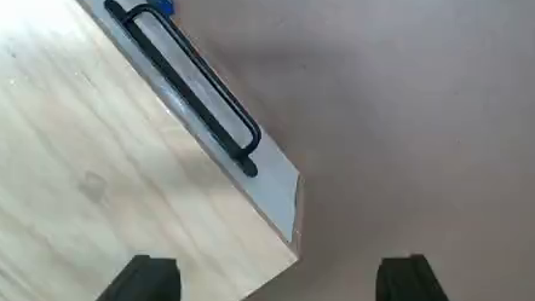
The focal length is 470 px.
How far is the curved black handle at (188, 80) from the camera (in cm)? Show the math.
True size ~ 3.9 cm
Endpoints: (177, 90), (208, 64)
Apparent size = sqrt((208 - 177)**2 + (90 - 64)**2) = 40 px
Depth = focal length * true size / apparent size = 470 * 3.9 / 40 = 45.8 cm
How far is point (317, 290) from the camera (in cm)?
65.2
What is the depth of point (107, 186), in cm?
39.7
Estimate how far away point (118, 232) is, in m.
0.407
